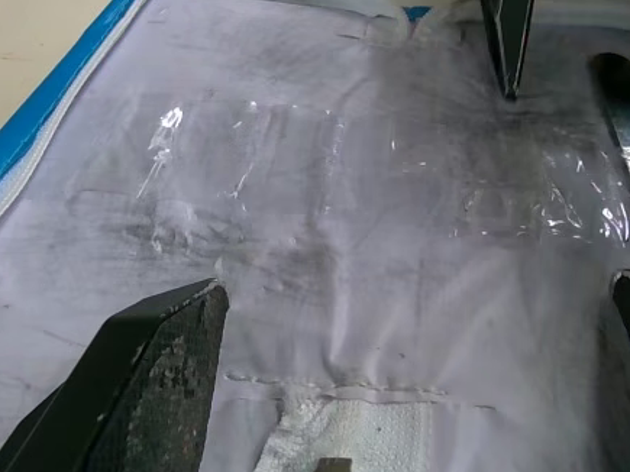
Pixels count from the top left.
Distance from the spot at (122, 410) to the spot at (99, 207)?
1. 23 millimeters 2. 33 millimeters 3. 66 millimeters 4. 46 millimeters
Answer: 3.
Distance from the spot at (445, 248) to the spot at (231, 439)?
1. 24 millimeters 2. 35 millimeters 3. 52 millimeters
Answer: 3.
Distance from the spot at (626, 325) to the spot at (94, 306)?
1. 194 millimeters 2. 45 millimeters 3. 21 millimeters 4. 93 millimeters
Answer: 4.
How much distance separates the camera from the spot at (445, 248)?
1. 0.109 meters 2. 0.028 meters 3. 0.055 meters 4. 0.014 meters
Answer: 1.
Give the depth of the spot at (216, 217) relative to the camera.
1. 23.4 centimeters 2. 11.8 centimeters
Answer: 2.
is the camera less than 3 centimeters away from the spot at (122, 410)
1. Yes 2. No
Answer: 2.
